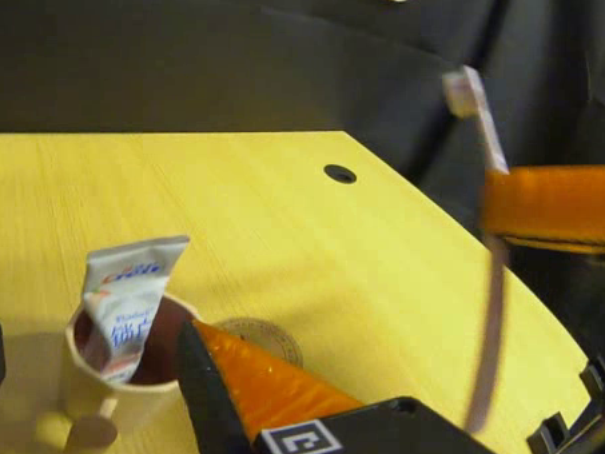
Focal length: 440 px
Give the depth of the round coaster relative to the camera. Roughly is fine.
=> 35 centimetres
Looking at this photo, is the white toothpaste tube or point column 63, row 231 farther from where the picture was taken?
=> point column 63, row 231
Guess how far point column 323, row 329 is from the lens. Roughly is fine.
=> 38 centimetres
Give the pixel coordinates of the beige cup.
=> column 100, row 393
